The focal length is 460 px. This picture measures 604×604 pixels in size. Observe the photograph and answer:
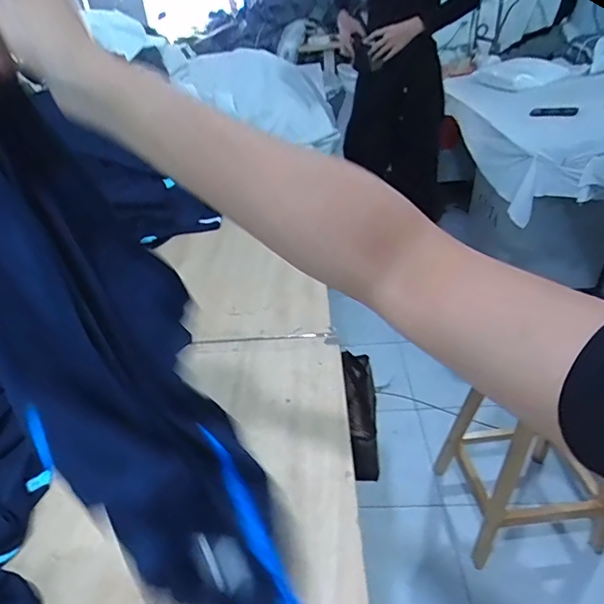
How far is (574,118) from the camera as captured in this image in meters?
1.684

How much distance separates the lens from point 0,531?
1.712ft

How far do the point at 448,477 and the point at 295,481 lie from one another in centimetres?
101.4

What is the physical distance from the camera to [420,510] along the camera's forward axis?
1.389m

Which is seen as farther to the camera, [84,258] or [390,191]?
[84,258]

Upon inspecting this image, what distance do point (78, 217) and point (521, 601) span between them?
1.356 meters

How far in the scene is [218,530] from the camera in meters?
0.461

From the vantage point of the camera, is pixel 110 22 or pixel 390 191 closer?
pixel 390 191

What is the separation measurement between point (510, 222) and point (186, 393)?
1502mm

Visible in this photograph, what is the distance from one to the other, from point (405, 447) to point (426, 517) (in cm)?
23.4

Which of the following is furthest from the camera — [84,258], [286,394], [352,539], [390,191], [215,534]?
[286,394]

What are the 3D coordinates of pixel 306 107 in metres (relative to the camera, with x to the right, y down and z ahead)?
(0.011, -0.725, 1.823)

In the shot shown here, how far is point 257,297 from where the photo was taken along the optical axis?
0.959m

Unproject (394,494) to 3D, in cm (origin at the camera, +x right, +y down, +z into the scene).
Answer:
(28.8, 60.6, 142.2)

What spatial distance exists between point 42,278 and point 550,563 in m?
1.416

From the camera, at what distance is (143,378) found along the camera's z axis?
0.432 metres

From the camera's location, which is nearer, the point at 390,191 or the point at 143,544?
the point at 390,191

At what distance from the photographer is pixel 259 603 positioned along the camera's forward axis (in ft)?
1.395

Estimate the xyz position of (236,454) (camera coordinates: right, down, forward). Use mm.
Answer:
(-69, 160, 468)

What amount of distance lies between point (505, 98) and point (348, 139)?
726 millimetres

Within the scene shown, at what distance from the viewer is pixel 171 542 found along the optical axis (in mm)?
424

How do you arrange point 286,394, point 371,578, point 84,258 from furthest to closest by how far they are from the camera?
1. point 371,578
2. point 286,394
3. point 84,258

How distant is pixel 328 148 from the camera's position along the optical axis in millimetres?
1740
